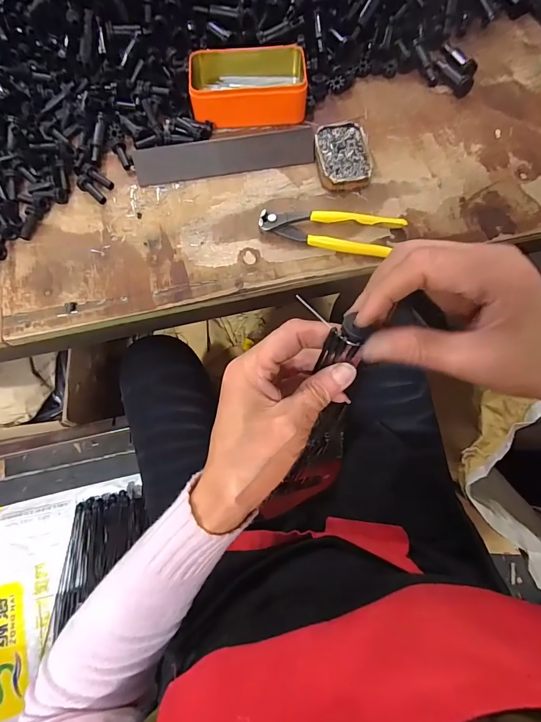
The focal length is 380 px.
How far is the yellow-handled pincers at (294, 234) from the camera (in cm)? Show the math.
Edge pixels: (261, 211), (404, 228)
True size: about 16.5 cm
Apparent size = sqrt((404 - 261)^2 + (228 - 211)^2) = 144 px
Depth = focal length * true size / apparent size = 380 * 16.5 / 144 = 43.5 cm
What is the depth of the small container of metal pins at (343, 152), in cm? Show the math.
Edge pixels: (343, 122), (343, 191)
True size: about 8.4 cm
Apparent size = 191 - 122 = 69 px
Depth = focal length * true size / apparent size = 380 * 8.4 / 69 = 46.3 cm
